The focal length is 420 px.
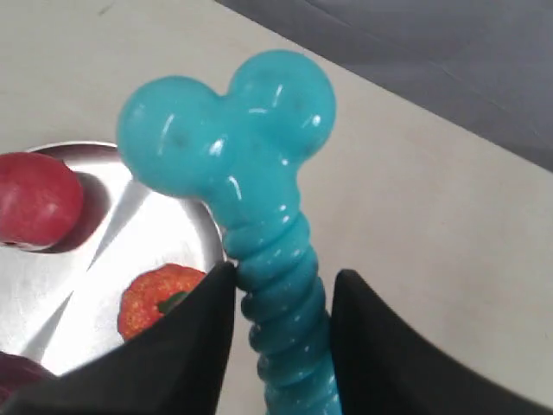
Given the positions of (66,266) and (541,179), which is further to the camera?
(541,179)

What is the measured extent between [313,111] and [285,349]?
0.060 metres

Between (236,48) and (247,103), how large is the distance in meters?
0.387

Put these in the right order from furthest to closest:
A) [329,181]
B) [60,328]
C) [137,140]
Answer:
[329,181] → [60,328] → [137,140]

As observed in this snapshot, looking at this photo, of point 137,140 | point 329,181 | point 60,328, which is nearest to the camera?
point 137,140

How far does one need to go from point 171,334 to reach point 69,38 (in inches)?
17.61

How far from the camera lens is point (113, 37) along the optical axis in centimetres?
44.8

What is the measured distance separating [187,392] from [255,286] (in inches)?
2.03

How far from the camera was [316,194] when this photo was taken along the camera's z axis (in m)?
0.443

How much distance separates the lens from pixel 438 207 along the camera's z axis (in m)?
0.463

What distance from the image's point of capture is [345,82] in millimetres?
483

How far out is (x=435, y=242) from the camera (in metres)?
0.452

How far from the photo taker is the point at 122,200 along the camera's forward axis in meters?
0.401

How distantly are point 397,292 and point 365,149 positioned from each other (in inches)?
6.07

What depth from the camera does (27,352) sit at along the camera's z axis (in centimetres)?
35.8

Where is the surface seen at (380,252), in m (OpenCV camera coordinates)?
(0.108, 0.065, 0.439)

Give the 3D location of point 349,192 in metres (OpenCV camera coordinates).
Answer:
(0.078, 0.002, 0.450)

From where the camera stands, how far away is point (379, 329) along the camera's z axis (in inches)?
3.30

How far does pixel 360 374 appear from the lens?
6.7 centimetres

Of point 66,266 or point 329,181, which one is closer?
point 66,266

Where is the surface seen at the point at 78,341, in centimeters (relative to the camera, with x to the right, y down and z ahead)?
(-16.9, 13.0, 36.7)

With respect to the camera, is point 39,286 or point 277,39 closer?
point 39,286

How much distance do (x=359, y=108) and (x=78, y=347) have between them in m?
0.363
